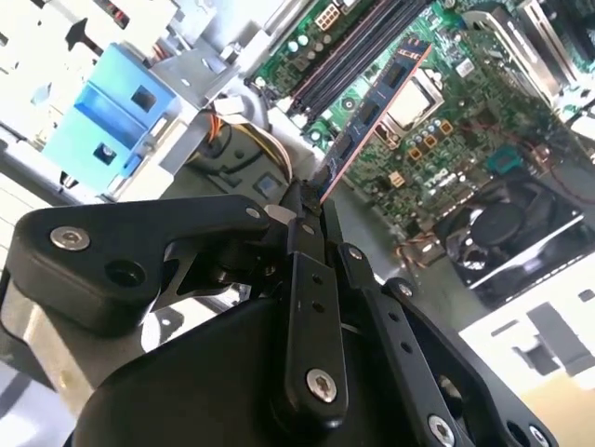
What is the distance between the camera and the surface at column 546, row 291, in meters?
0.257 m.
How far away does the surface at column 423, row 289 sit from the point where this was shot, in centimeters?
34.5 cm.
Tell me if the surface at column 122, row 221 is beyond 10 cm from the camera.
No.
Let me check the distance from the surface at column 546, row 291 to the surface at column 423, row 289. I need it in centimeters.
10.5 cm.
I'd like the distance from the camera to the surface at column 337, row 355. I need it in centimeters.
7.1 cm.
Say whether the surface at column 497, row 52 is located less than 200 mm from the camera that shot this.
No.
